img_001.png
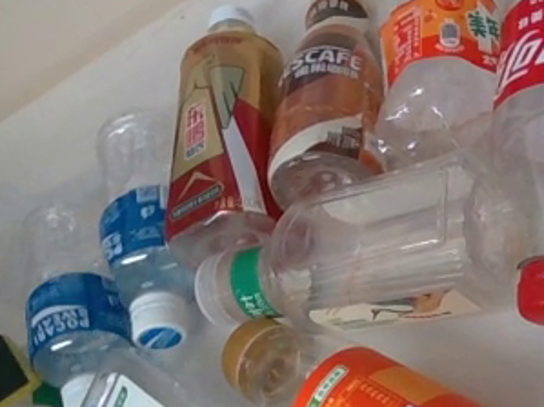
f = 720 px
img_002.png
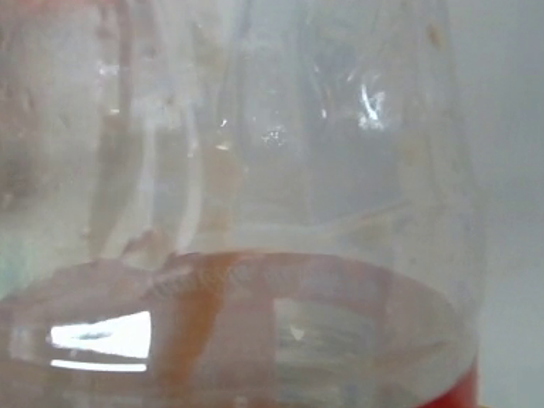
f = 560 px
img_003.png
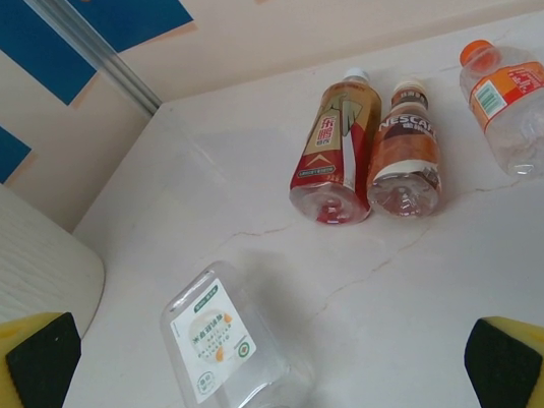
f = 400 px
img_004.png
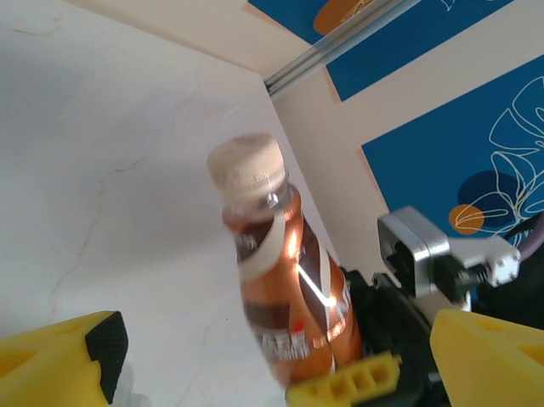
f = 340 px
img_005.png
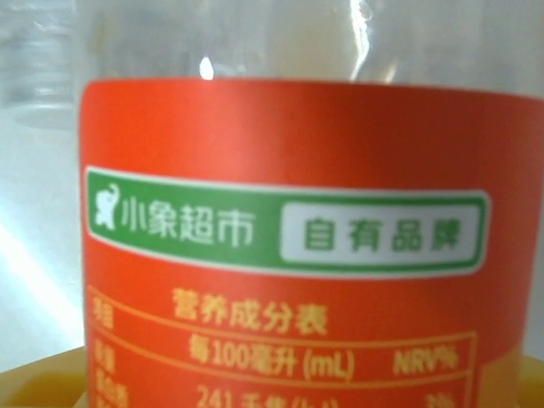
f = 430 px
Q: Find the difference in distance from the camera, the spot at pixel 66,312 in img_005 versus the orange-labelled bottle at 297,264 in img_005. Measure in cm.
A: 11.3
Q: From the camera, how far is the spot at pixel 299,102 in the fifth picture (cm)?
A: 3.8
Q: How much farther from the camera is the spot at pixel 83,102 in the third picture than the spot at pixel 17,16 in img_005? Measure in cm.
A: 62.8
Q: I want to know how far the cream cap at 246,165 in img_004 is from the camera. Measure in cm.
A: 13.4
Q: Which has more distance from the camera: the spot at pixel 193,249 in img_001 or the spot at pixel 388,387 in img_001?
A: spot at pixel 193,249 in img_001
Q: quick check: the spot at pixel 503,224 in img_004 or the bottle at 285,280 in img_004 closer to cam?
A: bottle at 285,280 in img_004
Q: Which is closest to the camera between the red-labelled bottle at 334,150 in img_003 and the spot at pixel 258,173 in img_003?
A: red-labelled bottle at 334,150 in img_003
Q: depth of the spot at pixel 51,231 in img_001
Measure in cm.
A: 48.0
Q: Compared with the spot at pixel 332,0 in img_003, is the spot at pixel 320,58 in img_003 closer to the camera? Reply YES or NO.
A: NO.
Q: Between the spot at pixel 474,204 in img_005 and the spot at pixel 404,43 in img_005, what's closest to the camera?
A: spot at pixel 474,204 in img_005
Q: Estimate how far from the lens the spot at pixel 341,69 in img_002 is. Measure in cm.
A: 23.8
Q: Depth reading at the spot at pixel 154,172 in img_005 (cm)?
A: 4.3
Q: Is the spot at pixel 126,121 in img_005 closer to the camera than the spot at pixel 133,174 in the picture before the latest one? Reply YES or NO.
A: YES.
